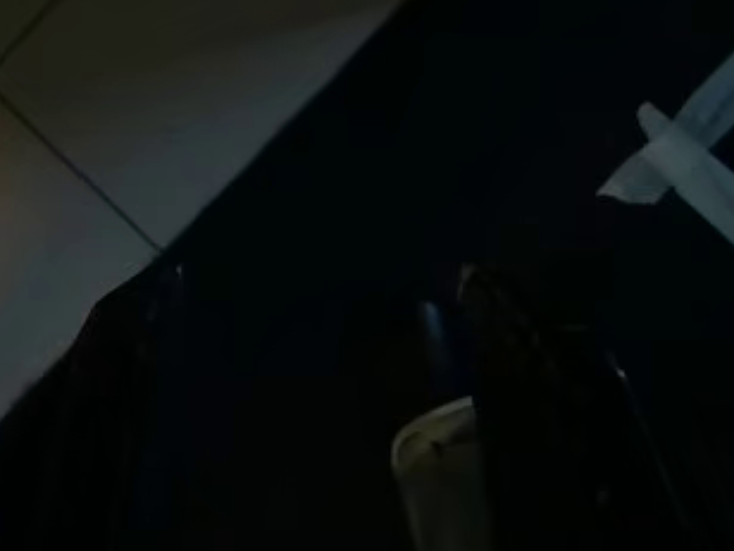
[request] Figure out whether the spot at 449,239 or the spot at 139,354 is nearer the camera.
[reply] spot at 139,354
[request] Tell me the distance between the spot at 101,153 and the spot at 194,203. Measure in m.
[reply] 0.073
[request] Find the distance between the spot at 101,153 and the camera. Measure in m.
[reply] 0.642
